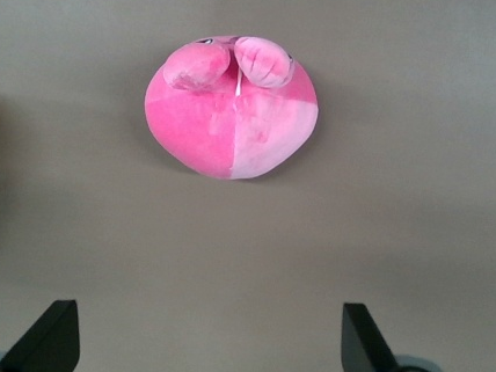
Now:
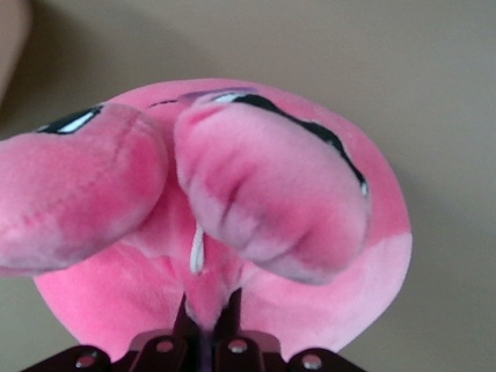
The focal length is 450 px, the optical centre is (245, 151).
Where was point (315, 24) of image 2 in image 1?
[135, 33]
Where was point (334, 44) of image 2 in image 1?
[152, 40]
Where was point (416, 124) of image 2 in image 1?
hidden
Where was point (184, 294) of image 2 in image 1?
moved
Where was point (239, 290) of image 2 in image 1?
moved
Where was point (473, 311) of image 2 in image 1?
[353, 191]
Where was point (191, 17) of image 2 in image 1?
[57, 62]
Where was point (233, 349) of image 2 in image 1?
on the gripper
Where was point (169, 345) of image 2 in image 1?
on the gripper
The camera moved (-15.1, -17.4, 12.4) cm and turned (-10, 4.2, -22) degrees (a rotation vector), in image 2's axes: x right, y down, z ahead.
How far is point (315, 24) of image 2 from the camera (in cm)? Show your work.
Match in image 1: (135, 33)
Lens distortion: small
With the camera's turn undone = (135, 33) rotated by (10, -4.2, 22) degrees = (164, -100)
Disparity in x = 164 - 315 = -151 px
Pixels from centre = 164 - 245 = -81 px
Depth = (focal length * move right - pixels from centre * move ahead) / disparity = (450 * (-15.1) - (-81) * 12.4) / (-151) = (-6795 - (-1004.4)) / (-151) = -5790.6 / (-151) = 38.3 cm
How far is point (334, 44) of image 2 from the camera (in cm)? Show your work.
Match in image 1: (152, 40)
Lens distortion: small
With the camera's turn undone = (152, 40) rotated by (10, -4.2, 22) degrees = (179, -85)
Disparity in x = 179 - 334 = -155 px
Pixels from centre = 179 - 245 = -66 px
Depth = (focal length * move right - pixels from centre * move ahead) / disparity = (450 * (-15.1) - (-66) * 12.4) / (-155) = (-6795 - (-818.4)) / (-155) = -5976.6 / (-155) = 38.6 cm
